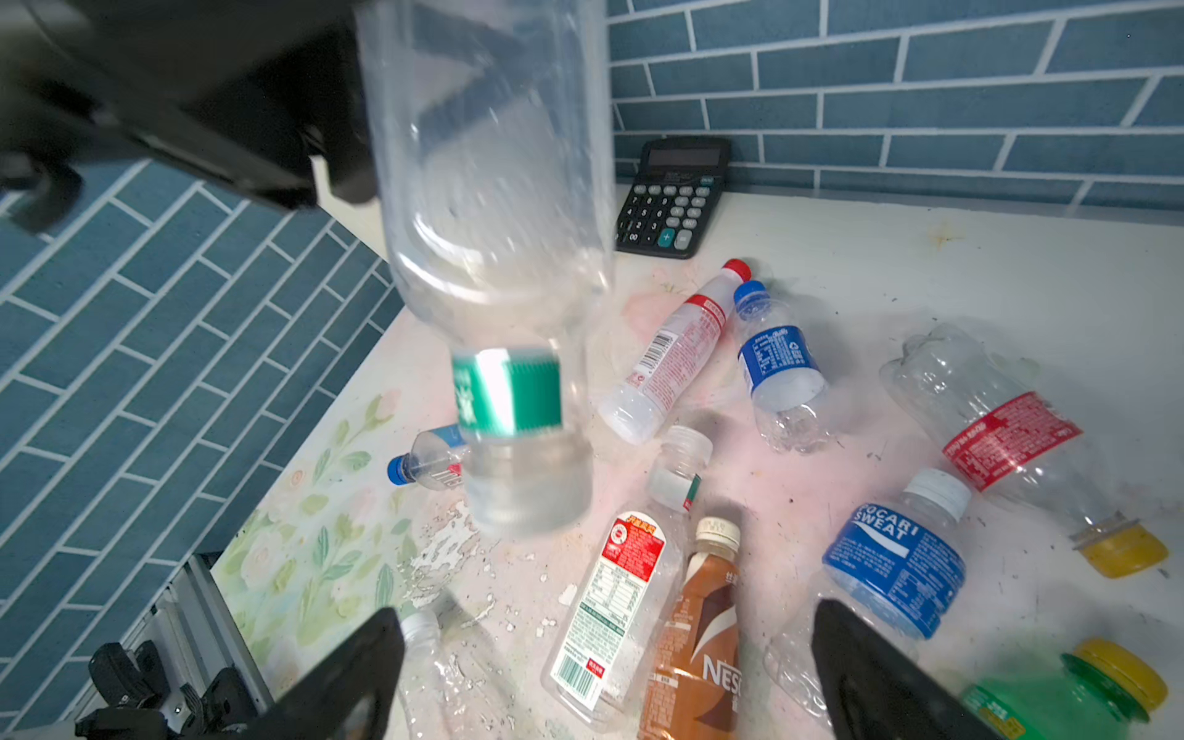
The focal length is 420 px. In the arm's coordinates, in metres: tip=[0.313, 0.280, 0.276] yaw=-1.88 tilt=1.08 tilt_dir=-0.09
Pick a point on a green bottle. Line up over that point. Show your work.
Green bottle: at (1083, 702)
Spot straight below the gripper: (727, 658)
Offset right in the picture ≈ 0.183 m
Offset up in the picture ≈ -0.022 m
Picture right, in the arm's axes = (cos(yaw), sin(yaw)) = (cos(-1.88), sin(-1.88)) = (-0.304, -0.953)
Picture up, in the arm's axes = (-sin(yaw), cos(yaw)) = (0.953, -0.304)
Move = offset right × picture right + offset up × picture up = 0.183 × (-0.304, -0.953) + (-0.022) × (0.953, -0.304) = (-0.077, -0.168) m
Goal = tip + move = (0.313, 0.280) + (-0.077, -0.168) = (0.236, 0.112) m
Distance to move = √((-0.077)² + (-0.168)²) = 0.185 m
Already lined up (within 0.02 m)? 0.185 ≥ 0.02, so no
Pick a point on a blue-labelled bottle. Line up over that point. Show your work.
Blue-labelled bottle: at (787, 383)
Spot straight below the gripper: (727, 658)
Offset right in the picture ≈ 0.074 m
Offset up in the picture ≈ 0.164 m
Picture right, in the arm's axes = (cos(yaw), sin(yaw)) = (cos(-1.88), sin(-1.88)) = (-0.304, -0.953)
Picture up, in the arm's axes = (-sin(yaw), cos(yaw)) = (0.953, -0.304)
Move = offset right × picture right + offset up × picture up = 0.074 × (-0.304, -0.953) + 0.164 × (0.953, -0.304) = (0.134, -0.120) m
Goal = tip + move = (0.313, 0.280) + (0.134, -0.120) = (0.447, 0.160) m
Distance to move = √(0.134² + (-0.120)²) = 0.180 m
Already lined up (within 0.02 m)? 0.180 ≥ 0.02, so no
